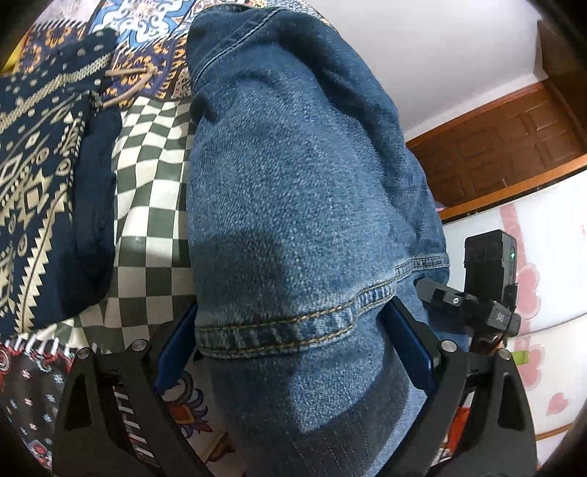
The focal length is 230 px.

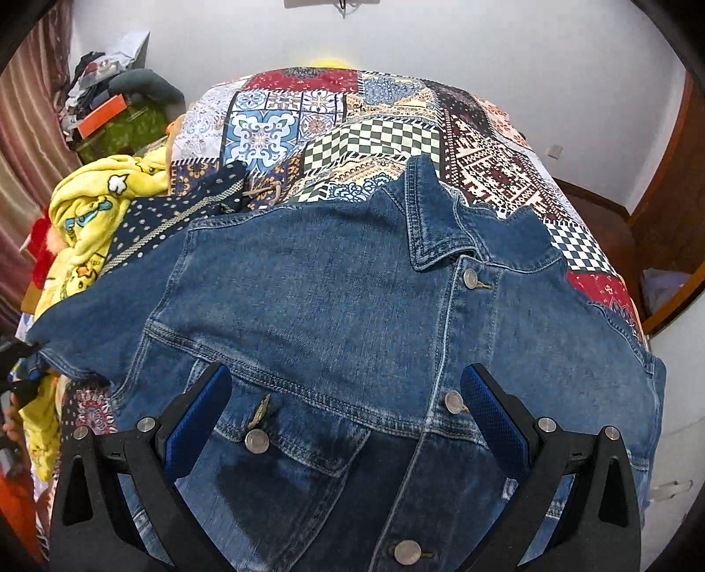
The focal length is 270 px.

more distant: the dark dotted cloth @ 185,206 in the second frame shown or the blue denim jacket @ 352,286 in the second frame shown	the dark dotted cloth
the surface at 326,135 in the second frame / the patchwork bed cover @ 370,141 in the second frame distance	76 mm
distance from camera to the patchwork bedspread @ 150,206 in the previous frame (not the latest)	100 mm
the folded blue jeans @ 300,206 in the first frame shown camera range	75 mm
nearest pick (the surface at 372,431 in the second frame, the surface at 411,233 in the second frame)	the surface at 372,431 in the second frame
